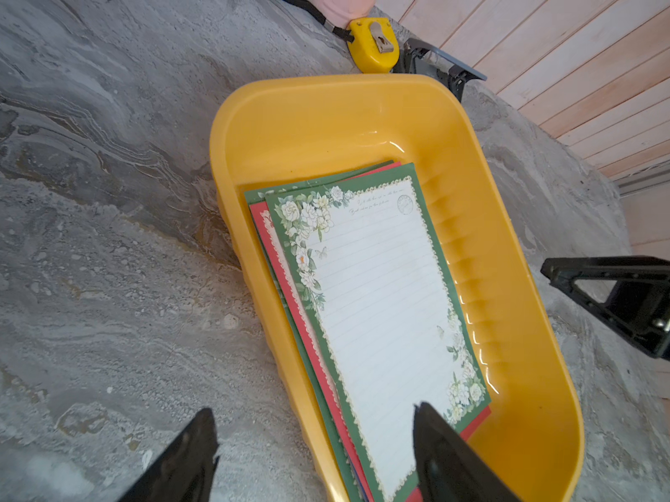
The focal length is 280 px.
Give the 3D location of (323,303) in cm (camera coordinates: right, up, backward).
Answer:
(-1.0, -3.7, -20.9)

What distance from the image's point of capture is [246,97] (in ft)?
0.541

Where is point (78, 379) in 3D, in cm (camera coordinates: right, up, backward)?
(-14.1, -6.6, -14.3)

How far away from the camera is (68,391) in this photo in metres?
0.140

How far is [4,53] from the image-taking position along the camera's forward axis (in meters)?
0.157

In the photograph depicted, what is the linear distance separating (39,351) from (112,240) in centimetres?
6.5

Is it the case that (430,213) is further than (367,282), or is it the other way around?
(430,213)

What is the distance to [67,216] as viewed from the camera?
6.15 inches

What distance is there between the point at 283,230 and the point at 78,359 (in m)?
0.138

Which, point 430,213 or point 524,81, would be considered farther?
point 524,81

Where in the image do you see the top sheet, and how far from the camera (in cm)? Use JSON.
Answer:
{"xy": [382, 304], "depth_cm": 23.8}

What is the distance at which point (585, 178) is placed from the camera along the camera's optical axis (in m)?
0.586

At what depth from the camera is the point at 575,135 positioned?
577 millimetres

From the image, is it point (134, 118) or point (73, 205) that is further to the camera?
point (134, 118)

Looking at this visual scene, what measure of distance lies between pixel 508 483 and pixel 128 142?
371 millimetres

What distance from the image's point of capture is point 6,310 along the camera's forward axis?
0.442 ft

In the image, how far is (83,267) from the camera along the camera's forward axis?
15.5 cm

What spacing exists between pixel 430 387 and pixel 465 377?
0.051m
